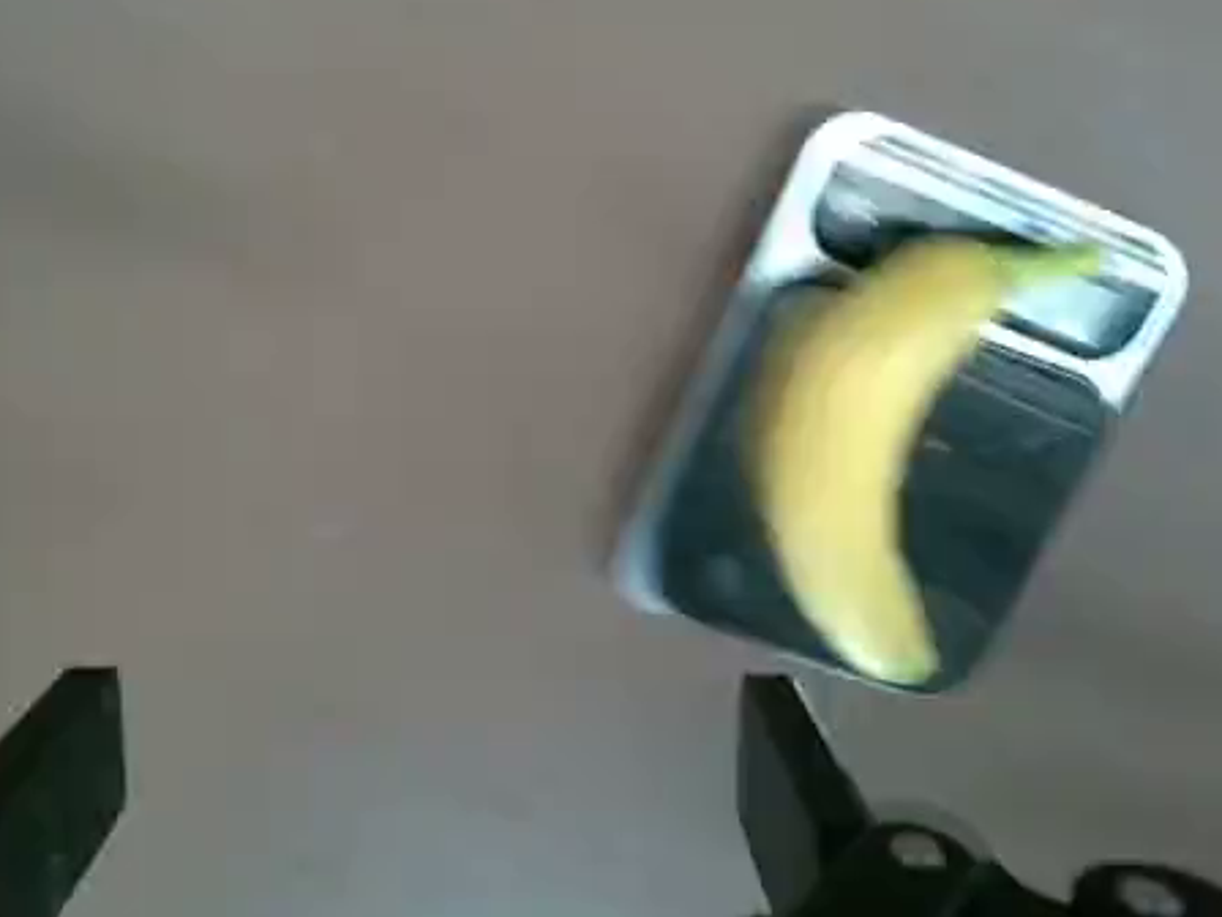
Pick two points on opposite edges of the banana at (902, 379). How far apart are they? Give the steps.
Real span ≈ 14.6 cm
Endpoints: (808, 614), (960, 238)
Span in pixels = √((960 - 808)² + (614 - 238)²) = 406 px
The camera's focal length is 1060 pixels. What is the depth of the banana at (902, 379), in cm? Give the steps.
Depth = focal length × real span / span in pixels = 1060 × 14.6 / 406 = 38.1 cm
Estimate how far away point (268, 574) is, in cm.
43.3
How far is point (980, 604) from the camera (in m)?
0.415
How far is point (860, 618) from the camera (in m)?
0.381
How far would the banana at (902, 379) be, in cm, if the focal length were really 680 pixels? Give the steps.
Depth = focal length × real span / span in pixels = 680 × 14.6 / 406 = 24.5 cm
